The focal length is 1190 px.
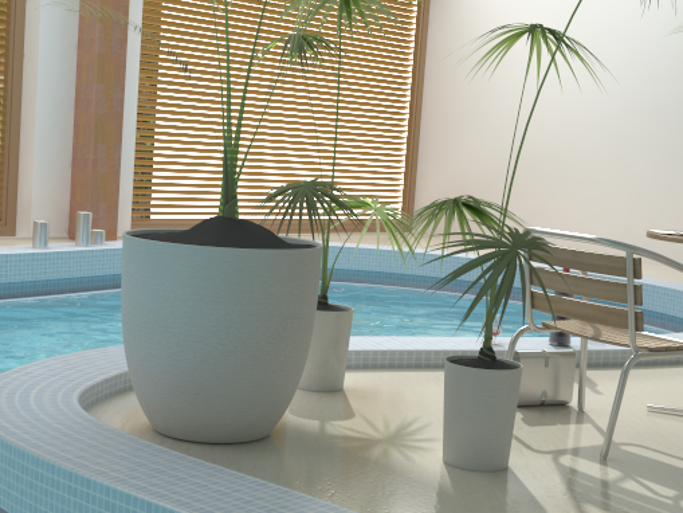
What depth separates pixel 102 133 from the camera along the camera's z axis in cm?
1000

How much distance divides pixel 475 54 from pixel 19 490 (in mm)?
10738

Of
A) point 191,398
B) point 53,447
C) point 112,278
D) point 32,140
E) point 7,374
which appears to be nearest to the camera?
point 53,447

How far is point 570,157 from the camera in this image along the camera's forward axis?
12566 mm

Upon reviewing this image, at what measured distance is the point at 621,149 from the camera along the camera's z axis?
39.9ft

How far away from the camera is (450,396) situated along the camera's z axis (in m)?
3.74

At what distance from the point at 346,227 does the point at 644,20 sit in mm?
3791

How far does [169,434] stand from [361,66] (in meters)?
10.0

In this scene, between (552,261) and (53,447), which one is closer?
(53,447)

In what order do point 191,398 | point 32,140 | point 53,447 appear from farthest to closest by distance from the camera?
point 32,140 > point 191,398 > point 53,447

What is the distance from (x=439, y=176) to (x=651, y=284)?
15.9ft

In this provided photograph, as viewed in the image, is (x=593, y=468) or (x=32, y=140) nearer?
(x=593, y=468)

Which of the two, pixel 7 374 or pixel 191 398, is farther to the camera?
pixel 7 374

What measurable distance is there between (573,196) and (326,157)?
8.90 feet

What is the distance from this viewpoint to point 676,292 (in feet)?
29.4

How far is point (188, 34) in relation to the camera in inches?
454

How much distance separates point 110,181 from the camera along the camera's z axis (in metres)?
10.1

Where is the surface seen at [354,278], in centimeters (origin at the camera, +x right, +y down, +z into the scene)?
(12, 20, 1072)

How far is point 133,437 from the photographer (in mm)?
3497

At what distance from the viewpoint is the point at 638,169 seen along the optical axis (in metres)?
12.1

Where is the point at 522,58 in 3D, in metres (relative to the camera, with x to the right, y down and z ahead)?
(1.96, -2.14, 12.94)

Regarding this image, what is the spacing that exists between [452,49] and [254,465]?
10536 mm

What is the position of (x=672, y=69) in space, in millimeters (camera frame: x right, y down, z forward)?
(3249, -1836, 11775)
